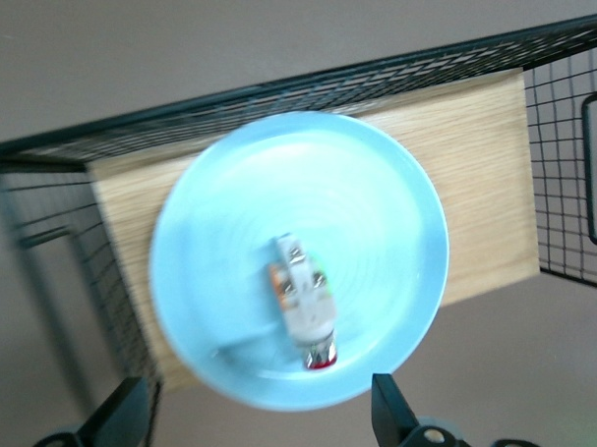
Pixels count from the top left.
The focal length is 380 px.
The straight-line distance between the gripper tips and the plate located at (361, 206) is 132 millimetres.
Centering the tool tip on the red button located at (323, 363) calls for a sideways translation of 33 millimetres to the right.
Measured along the approach axis, the fingertips are short of the red button located at (323, 363) by 64 millimetres.
